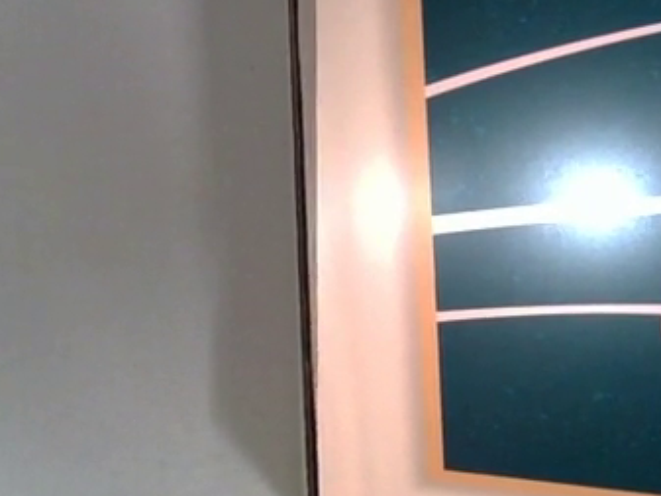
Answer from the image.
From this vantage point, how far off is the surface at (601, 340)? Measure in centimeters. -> 42
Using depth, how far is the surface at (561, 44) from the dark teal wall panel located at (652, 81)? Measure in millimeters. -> 44
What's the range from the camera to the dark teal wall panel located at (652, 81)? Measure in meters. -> 0.37
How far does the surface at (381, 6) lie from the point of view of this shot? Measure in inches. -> 15
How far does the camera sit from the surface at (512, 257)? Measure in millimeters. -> 417
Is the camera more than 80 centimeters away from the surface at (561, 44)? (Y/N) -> N
